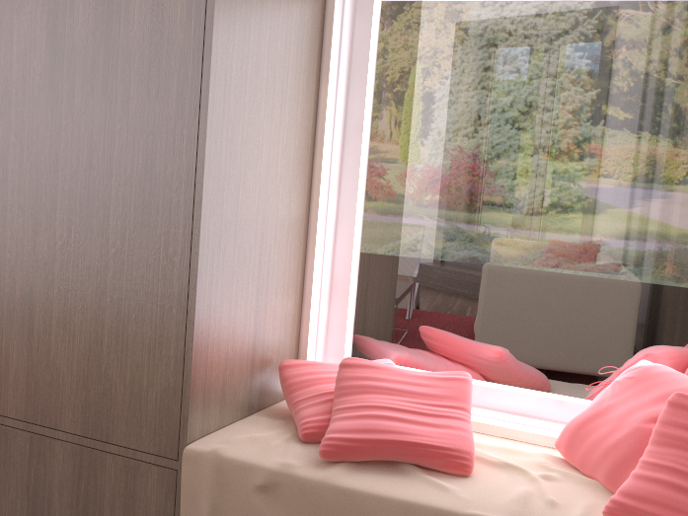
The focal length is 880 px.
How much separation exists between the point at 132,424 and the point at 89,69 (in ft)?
3.02

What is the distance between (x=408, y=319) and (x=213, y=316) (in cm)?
70

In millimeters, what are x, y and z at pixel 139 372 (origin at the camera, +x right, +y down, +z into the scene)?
(-524, 294, 2237)

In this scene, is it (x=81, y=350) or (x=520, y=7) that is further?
(x=520, y=7)

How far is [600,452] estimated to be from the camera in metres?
2.13

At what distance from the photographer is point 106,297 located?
7.43ft

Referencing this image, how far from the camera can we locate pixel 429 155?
2.64 metres

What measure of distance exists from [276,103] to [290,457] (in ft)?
3.13

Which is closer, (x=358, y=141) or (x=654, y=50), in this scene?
(x=654, y=50)

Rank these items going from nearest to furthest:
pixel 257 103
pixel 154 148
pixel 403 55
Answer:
pixel 154 148 < pixel 257 103 < pixel 403 55

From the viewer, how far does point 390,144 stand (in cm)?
268

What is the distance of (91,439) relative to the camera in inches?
91.2

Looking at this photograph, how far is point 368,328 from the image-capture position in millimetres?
2756

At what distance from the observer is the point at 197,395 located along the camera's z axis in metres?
2.21

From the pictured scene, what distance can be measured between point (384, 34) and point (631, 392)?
4.16 ft

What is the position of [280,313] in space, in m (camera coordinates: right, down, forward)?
(-0.19, 0.16, 2.58)

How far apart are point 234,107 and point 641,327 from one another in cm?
125

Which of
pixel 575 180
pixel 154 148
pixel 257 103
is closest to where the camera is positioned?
pixel 154 148

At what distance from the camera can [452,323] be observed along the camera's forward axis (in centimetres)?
264

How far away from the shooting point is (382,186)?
2.71m

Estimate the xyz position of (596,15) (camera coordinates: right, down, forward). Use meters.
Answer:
(0.69, -0.67, 2.42)

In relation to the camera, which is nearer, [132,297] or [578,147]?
[132,297]

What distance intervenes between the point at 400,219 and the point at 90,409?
1063mm
